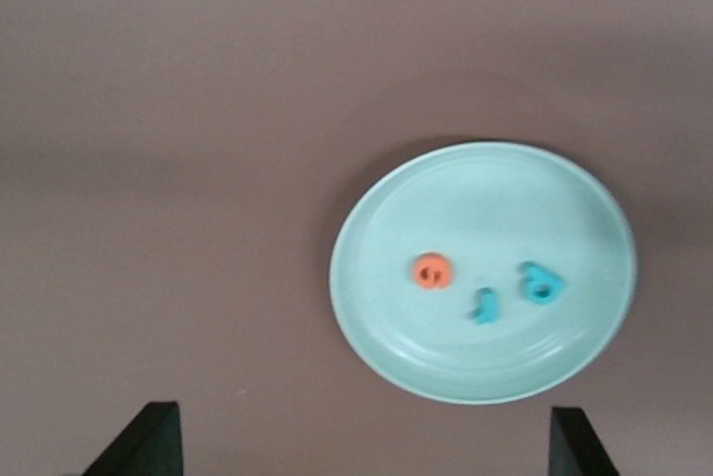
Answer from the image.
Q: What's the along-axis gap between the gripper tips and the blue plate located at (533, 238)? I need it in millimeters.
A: Around 264mm.
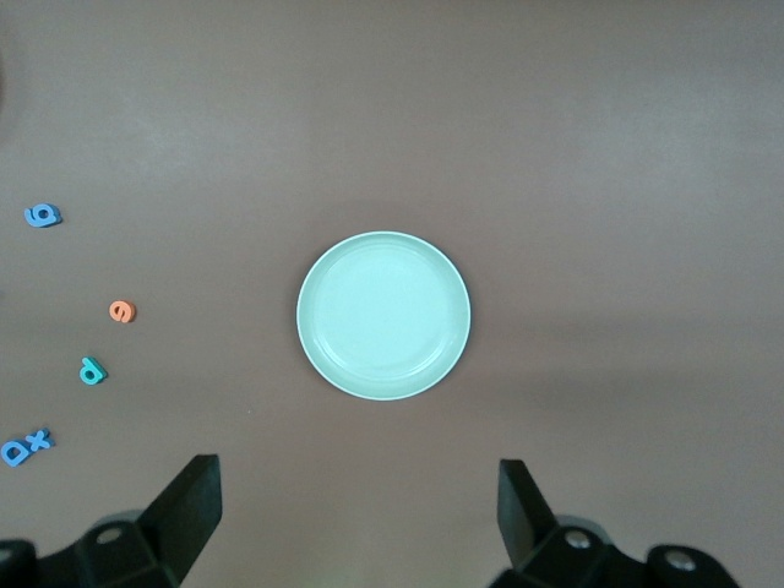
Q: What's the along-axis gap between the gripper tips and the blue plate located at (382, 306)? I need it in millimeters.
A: Around 400mm.
